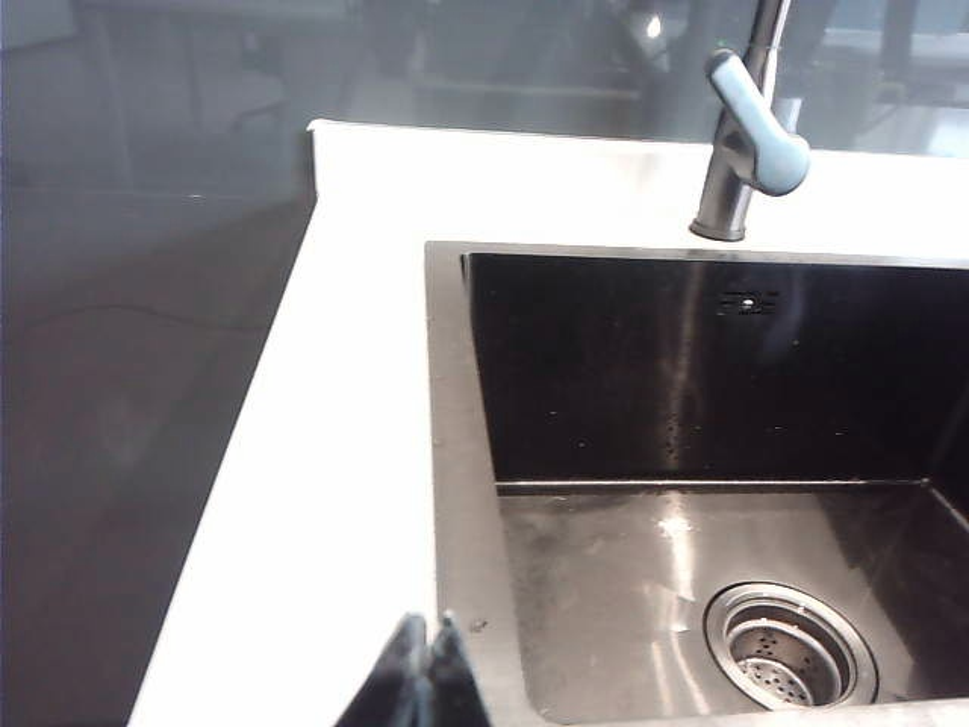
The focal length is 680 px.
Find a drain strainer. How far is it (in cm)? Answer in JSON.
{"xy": [782, 644], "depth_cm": 47.7}
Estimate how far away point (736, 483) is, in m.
0.606
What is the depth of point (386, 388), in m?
0.325
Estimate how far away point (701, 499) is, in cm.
58.8
